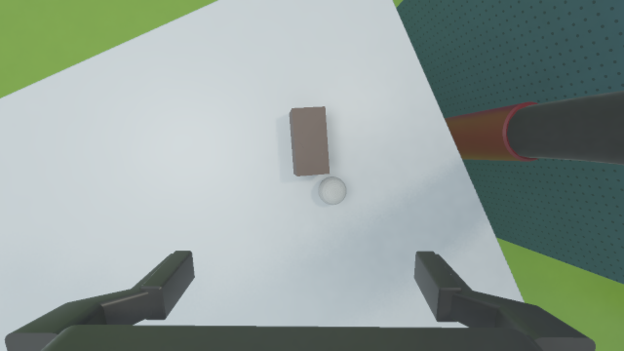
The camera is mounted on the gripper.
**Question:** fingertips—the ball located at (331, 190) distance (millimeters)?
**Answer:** 297 mm.

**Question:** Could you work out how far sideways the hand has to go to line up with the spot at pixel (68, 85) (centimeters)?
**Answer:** 31.5 cm to the left to line up with the spot at pixel (68, 85).

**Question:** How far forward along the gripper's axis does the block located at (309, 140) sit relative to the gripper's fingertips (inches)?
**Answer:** That'd be 11.2 in.

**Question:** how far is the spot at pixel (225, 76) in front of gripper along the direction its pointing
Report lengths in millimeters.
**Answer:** The spot at pixel (225, 76) is 332 mm ahead.

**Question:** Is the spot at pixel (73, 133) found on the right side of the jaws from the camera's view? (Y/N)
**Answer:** N

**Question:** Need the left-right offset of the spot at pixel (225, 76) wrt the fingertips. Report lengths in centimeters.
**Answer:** Just about 12.2 cm to the left.

